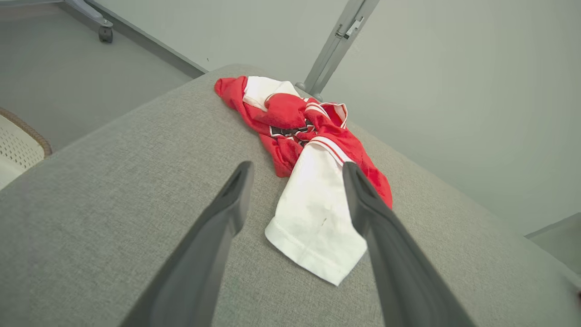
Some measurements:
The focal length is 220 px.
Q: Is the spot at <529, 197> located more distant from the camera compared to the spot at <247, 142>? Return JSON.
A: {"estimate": true}
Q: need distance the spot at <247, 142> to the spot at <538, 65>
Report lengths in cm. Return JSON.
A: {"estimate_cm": 70.9}
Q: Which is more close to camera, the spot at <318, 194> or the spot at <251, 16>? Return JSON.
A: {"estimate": "spot at <318, 194>"}
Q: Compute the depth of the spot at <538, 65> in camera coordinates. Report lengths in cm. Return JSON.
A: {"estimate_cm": 49.4}
